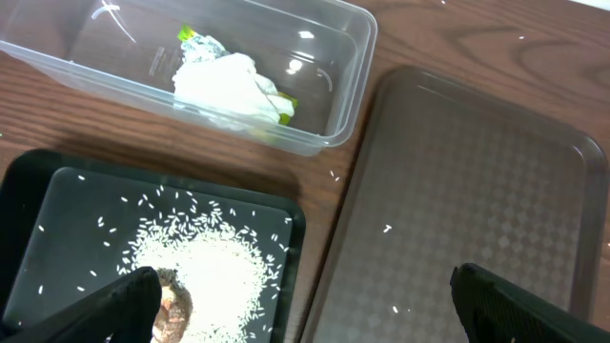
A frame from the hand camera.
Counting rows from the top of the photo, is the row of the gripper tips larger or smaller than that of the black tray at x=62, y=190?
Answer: larger
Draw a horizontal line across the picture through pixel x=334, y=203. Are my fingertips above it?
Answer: no
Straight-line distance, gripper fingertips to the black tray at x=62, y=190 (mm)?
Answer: roughly 328 millimetres
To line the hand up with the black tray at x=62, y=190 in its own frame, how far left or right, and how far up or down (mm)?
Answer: left: 248 millimetres / down: 81 millimetres
